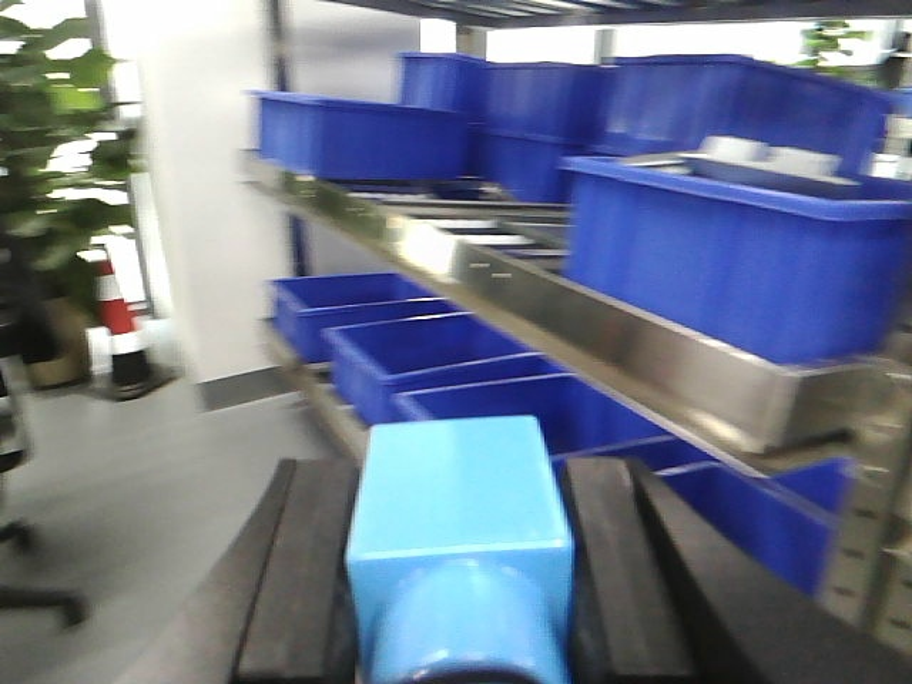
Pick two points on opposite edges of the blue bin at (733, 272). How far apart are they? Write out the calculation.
Actual size: about 14.9 cm
Edges: (729, 342), (740, 185)
Size in pixels = sqrt((740 - 729)^2 + (342 - 185)^2) = 157 px
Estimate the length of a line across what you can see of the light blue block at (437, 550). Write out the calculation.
Actual size: about 2.8 cm
Edges: (346, 550), (572, 550)
Size in pixels = 572 - 346 = 226 px
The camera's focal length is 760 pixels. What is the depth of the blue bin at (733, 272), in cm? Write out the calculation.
Distance from the camera = focal length * actual size / size in pixels = 760 * 14.9 / 157 = 72.1 cm
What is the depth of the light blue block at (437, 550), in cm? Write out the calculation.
Distance from the camera = focal length * actual size / size in pixels = 760 * 2.8 / 226 = 9.4 cm
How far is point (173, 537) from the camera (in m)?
2.048
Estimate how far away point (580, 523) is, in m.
0.100
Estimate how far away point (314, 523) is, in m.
0.100
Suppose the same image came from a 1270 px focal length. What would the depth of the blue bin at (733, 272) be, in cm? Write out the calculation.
Distance from the camera = focal length * actual size / size in pixels = 1270 * 14.9 / 157 = 120.5 cm
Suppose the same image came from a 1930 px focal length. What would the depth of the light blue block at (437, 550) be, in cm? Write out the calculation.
Distance from the camera = focal length * actual size / size in pixels = 1930 * 2.8 / 226 = 23.9 cm
